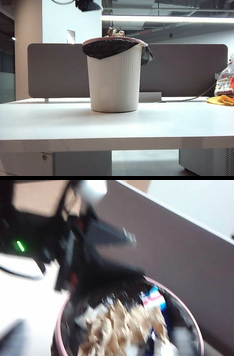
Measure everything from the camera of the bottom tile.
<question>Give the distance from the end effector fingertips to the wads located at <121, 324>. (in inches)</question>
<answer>Estimated at 11.4 inches.</answer>
